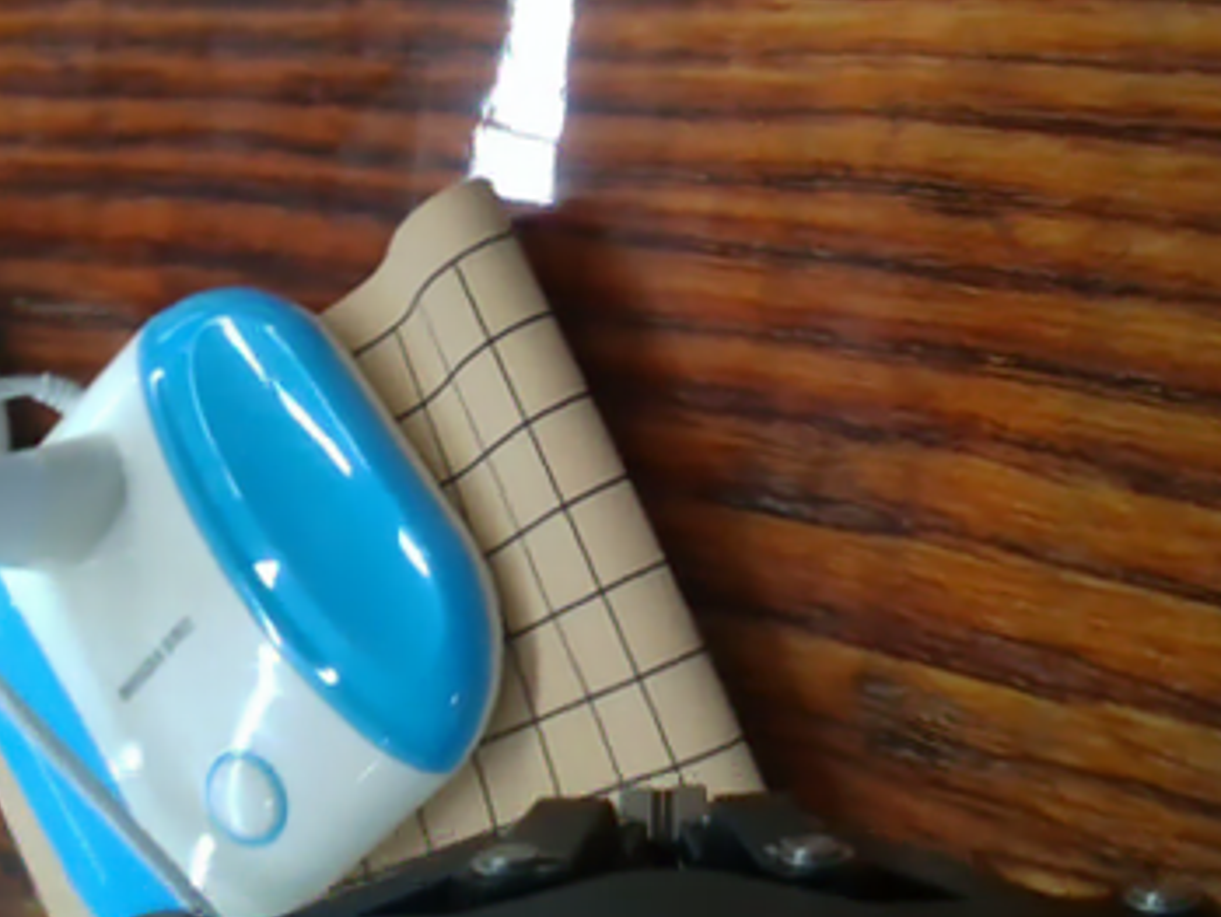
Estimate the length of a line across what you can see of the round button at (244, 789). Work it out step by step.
Physical size ≈ 2.6 cm
Edge pixels: (244, 750), (244, 845)
Apparent size = 845 - 750 = 95 px
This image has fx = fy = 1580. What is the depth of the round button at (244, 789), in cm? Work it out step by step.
Depth = focal length × physical size / apparent size = 1580 × 2.6 / 95 = 43.2 cm
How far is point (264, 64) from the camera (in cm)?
46.6
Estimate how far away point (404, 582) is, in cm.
40.6
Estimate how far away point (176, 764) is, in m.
0.430
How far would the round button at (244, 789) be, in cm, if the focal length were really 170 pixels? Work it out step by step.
Depth = focal length × physical size / apparent size = 170 × 2.6 / 95 = 4.7 cm
